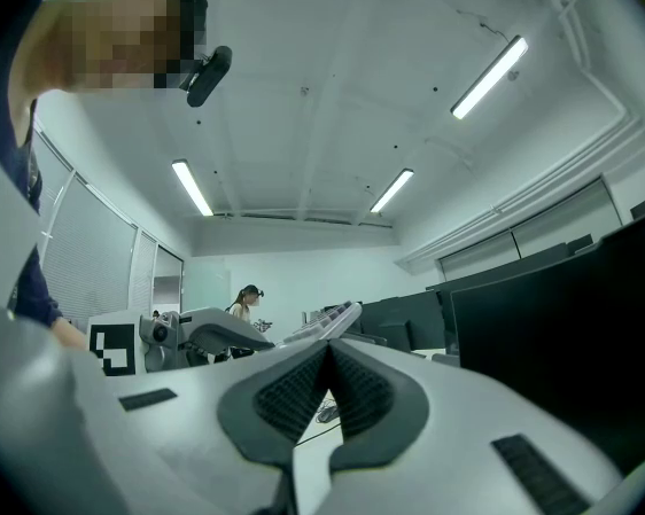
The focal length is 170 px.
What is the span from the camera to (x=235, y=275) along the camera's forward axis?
10.922 ft

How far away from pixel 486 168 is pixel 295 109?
3.055 meters

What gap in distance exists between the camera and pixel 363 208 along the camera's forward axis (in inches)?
158.01

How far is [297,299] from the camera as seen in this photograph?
3.452 metres

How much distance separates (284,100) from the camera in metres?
1.665

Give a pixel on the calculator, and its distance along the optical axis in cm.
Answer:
[331,322], 20.9 cm

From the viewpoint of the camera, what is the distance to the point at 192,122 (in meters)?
1.725

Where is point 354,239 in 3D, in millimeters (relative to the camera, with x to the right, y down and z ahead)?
(797, -462, 4305)

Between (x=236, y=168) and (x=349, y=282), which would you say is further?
(x=349, y=282)

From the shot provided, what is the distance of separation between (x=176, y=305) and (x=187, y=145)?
2699 mm

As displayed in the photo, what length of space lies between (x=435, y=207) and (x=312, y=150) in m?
2.760

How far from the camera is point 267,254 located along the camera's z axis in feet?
12.007

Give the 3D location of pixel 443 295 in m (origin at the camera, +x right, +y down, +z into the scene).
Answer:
(0.566, 0.184, 0.702)

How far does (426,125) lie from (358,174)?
146.3 cm

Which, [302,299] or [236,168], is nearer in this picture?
[236,168]

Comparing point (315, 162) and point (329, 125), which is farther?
point (315, 162)

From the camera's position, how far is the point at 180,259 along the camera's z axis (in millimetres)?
2838

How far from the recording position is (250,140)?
2196 millimetres
